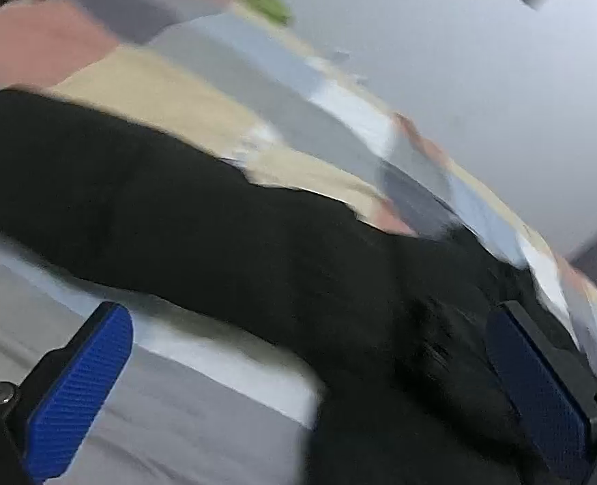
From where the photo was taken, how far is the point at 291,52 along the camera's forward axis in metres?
0.816

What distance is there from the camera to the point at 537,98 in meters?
1.612

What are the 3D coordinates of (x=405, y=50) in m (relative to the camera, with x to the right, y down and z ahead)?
(0.466, -0.820, 1.637)

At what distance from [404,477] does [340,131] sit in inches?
22.74

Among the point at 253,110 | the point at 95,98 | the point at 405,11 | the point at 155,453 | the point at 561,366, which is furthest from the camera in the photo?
the point at 405,11

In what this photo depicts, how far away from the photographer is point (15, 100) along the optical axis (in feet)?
0.987

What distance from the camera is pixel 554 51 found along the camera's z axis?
1.457 meters

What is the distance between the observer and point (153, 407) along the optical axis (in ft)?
0.938

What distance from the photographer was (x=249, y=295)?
13.15 inches

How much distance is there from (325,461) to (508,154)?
1890 millimetres

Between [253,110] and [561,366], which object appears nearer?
[561,366]

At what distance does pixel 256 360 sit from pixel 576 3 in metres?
1.899

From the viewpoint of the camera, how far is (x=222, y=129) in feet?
1.742

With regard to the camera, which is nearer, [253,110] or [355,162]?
[253,110]

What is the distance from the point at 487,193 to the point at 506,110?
0.945m

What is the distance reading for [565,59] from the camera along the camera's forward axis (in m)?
1.461

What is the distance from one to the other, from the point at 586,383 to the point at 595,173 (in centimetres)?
224.7

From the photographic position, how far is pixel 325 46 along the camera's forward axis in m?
1.696

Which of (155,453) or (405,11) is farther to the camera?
(405,11)

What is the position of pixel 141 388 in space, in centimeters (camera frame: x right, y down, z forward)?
(-11.7, 11.3, 28.9)

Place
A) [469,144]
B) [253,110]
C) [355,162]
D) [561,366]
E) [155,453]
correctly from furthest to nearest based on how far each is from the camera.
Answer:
[469,144], [355,162], [253,110], [155,453], [561,366]

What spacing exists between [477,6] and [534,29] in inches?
11.13

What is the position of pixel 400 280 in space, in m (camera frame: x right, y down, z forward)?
(0.117, 0.046, 0.475)
